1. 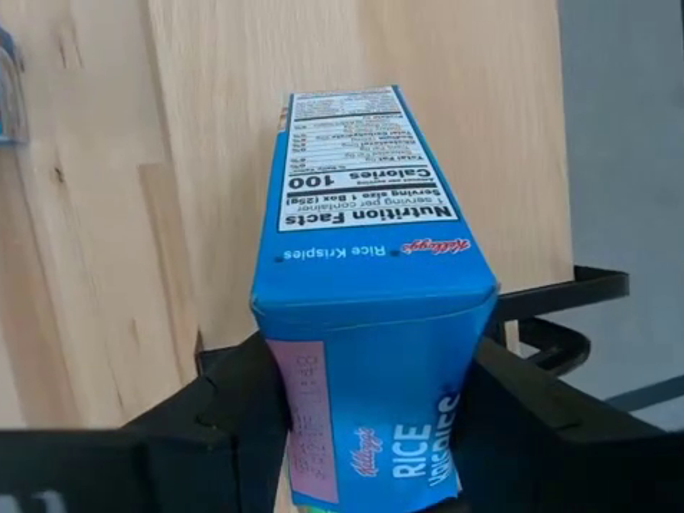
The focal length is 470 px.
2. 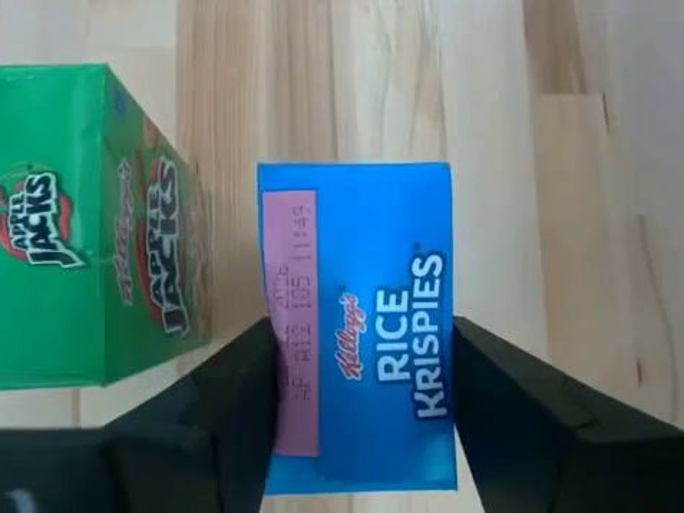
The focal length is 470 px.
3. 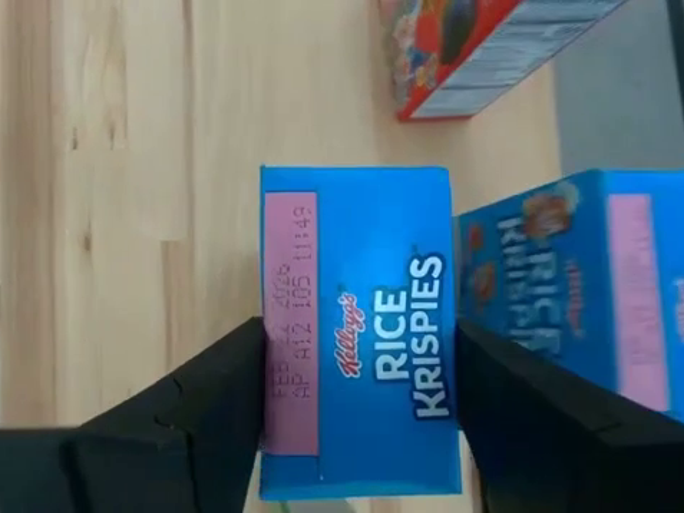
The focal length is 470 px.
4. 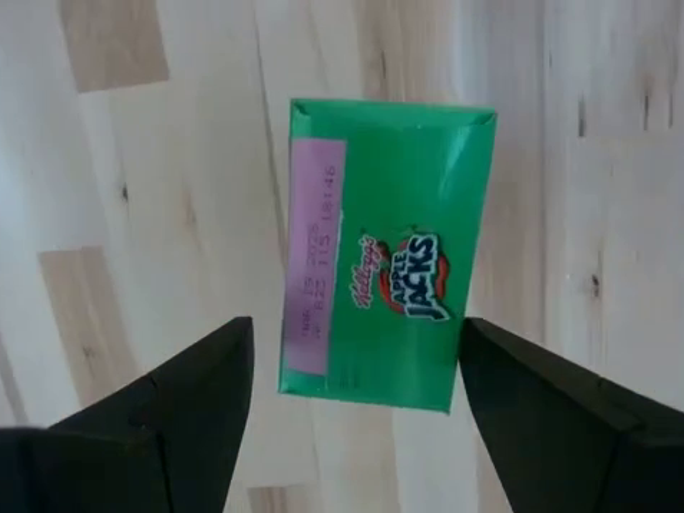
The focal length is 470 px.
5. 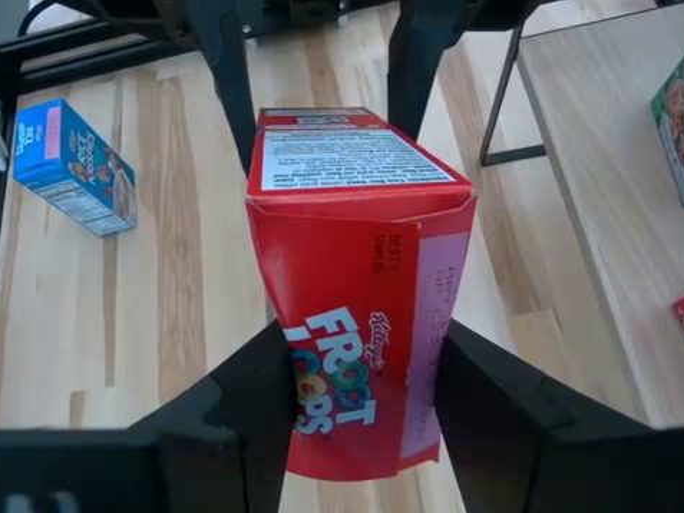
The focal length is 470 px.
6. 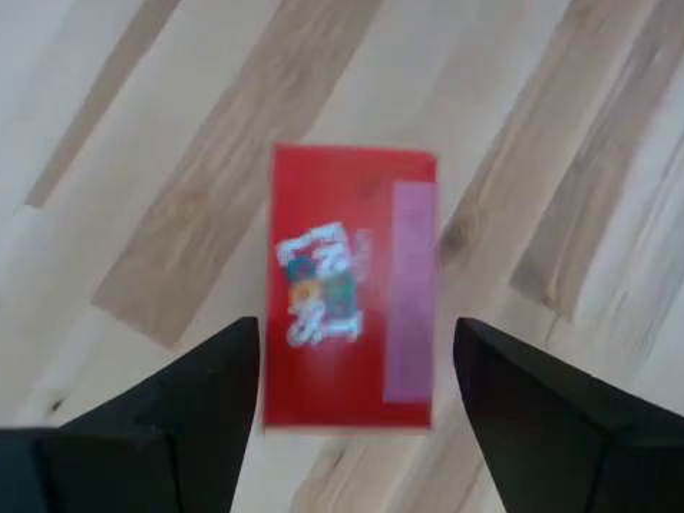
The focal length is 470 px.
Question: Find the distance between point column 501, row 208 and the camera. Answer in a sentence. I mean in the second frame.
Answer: Its depth is about 23.1 cm.

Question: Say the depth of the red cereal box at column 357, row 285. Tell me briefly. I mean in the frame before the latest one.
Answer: Estimated at 8.2 cm.

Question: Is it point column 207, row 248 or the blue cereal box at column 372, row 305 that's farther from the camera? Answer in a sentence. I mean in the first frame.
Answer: Point column 207, row 248 is further away.

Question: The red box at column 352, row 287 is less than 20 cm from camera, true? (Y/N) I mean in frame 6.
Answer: Y

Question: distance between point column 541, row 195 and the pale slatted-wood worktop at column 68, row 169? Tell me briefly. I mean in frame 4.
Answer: 22.8 cm or so.

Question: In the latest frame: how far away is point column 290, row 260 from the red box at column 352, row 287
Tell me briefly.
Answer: Roughly 1.7 cm.

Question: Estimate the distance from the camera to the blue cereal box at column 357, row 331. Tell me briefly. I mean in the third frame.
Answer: Approximately 9.6 cm.

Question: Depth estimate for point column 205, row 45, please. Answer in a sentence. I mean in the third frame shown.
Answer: Its depth is about 21.9 cm.

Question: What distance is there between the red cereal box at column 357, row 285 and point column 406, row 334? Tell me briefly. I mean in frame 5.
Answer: Just about 1.5 cm.

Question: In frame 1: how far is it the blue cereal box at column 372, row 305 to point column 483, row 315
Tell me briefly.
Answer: 1.8 cm or so.

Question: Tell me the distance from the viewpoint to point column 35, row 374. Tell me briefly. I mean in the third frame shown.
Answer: Close to 31.5 cm.

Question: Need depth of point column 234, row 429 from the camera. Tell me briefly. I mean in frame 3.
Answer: Roughly 7.9 cm.

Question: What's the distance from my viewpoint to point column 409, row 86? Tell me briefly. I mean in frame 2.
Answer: Roughly 23.2 cm from the viewpoint.

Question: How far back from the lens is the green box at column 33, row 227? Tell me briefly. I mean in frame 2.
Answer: About 9.0 cm from the camera.

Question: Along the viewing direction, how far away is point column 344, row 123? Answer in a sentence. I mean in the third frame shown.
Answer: I'd say 23.3 cm.

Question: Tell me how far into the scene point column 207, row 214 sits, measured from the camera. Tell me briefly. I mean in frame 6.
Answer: Looks like 22.9 cm.

